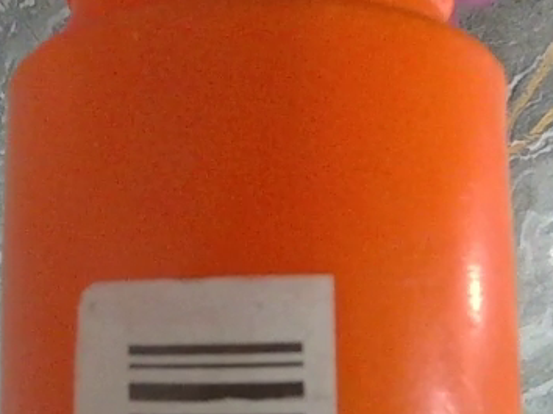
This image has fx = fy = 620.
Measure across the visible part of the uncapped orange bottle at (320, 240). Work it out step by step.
Actual size ≈ 5.3 cm
Endpoints: (5, 240), (513, 240)
Size in the image = 513 − 5 = 508 px
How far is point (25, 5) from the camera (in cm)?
11.5
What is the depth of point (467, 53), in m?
0.06
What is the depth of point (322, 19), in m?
0.06
